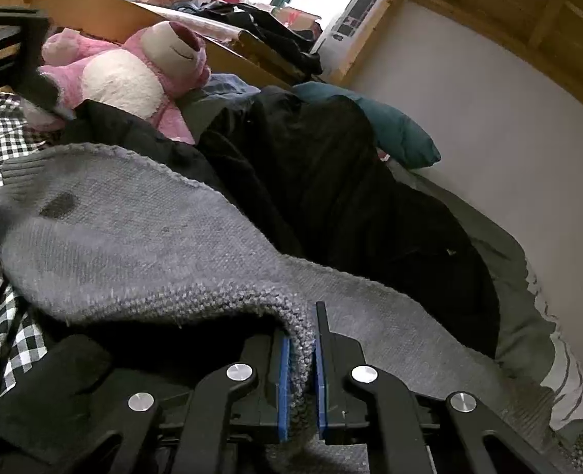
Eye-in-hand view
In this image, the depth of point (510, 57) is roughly 84.4 cm.
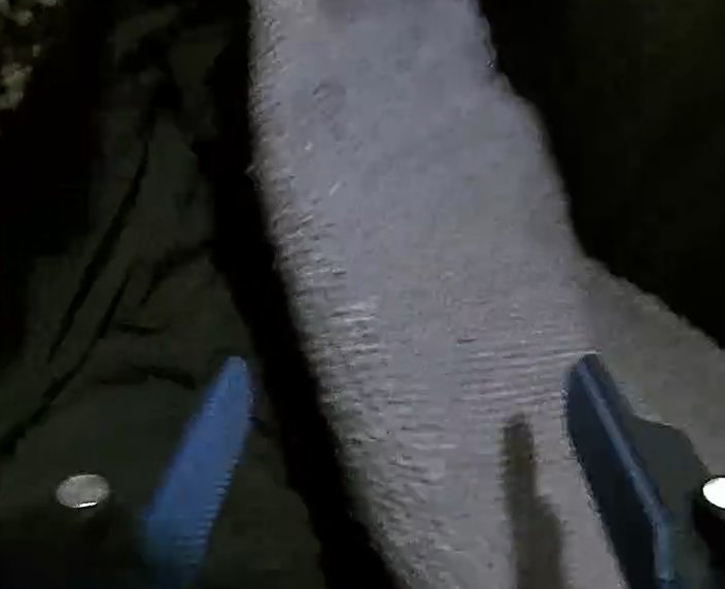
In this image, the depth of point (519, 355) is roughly 14.2 cm.
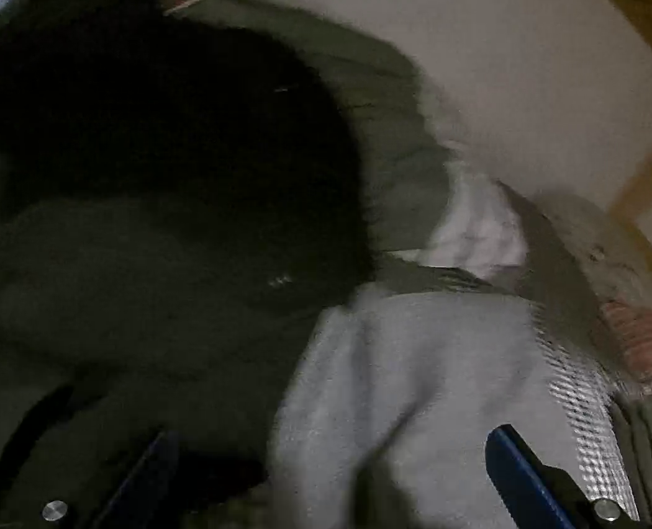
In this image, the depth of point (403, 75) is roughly 84.3 cm.
